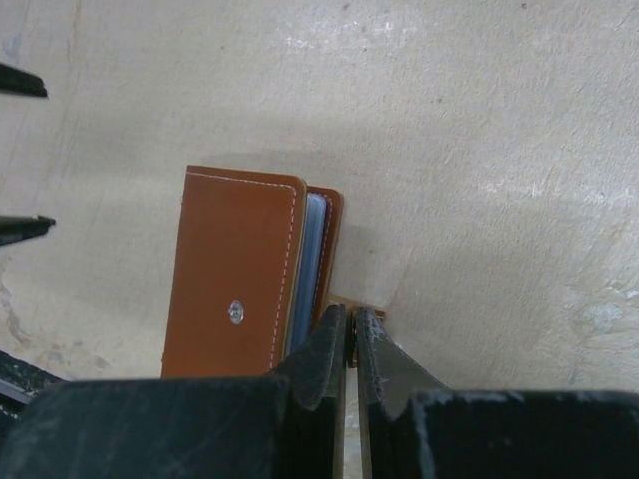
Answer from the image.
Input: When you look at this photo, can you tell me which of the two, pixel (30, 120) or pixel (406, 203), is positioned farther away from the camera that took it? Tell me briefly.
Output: Pixel (30, 120) is further.
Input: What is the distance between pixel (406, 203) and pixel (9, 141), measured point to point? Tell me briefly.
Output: About 243 millimeters, straight-line.
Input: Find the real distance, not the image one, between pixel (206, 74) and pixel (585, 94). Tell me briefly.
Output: My estimate is 160 millimeters.
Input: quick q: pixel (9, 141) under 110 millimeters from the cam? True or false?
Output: False.
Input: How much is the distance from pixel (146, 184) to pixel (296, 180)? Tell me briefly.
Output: Best guess: 110 millimeters.
